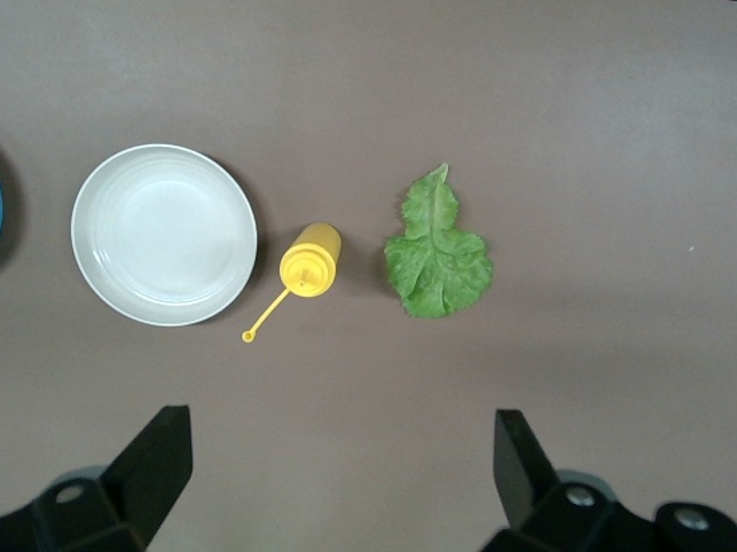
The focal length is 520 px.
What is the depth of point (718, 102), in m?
0.564
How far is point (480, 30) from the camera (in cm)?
54.9
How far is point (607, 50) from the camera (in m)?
0.555
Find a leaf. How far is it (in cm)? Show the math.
Pixel: (439, 263)
Endpoints: (406, 198), (459, 307)
Size in the image = sqrt((459 - 406)**2 + (307 - 198)**2) = 121 px
Physical size ~ 13.8 cm
Depth = focal length * physical size / size in the image = 520 * 13.8 / 121 = 59.3 cm
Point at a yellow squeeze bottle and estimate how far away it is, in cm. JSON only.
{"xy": [308, 263], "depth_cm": 43.3}
